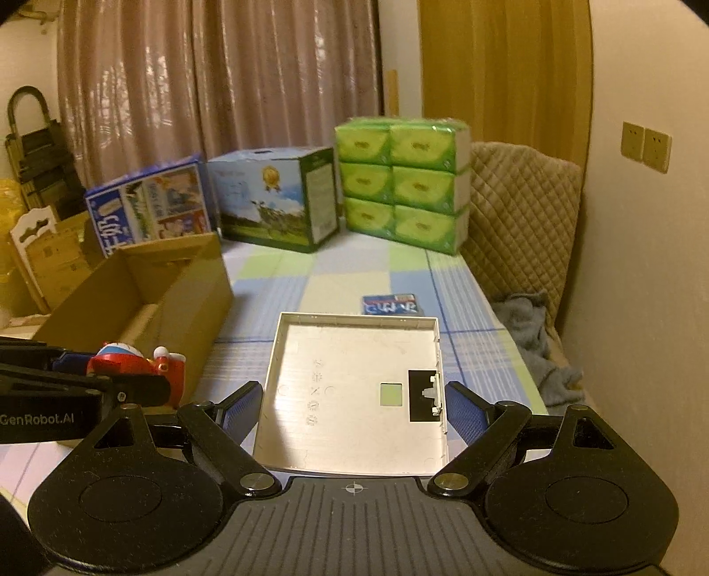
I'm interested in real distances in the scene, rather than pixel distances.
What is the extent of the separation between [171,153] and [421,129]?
147.6 centimetres

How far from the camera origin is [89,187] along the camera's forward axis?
146.5 cm

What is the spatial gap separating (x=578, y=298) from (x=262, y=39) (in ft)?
5.55

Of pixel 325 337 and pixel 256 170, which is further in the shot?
pixel 256 170

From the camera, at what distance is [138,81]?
3.796ft

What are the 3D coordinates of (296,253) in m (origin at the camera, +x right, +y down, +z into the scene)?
(-0.121, -0.112, 0.685)

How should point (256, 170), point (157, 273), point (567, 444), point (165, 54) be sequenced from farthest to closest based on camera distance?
1. point (165, 54)
2. point (256, 170)
3. point (157, 273)
4. point (567, 444)

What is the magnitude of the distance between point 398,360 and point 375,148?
555 mm

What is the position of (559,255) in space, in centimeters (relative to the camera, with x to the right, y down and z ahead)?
(57.6, -14.2, 79.4)

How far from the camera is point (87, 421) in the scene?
103 mm

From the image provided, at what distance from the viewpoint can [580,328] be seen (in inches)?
33.67

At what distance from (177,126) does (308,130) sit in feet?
2.29

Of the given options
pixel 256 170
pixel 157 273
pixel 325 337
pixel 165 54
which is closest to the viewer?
pixel 325 337

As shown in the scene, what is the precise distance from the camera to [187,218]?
2.065ft

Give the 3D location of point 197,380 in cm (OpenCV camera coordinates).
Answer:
(-20.8, 9.8, 39.9)

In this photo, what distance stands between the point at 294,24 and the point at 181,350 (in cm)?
154.8

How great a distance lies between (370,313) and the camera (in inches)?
17.92

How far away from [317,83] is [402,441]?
157.0cm

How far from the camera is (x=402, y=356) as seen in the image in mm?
157

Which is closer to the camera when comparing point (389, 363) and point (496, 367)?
point (389, 363)

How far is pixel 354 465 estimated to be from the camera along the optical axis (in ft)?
0.41

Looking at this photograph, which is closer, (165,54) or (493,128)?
(493,128)

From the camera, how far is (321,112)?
1339mm
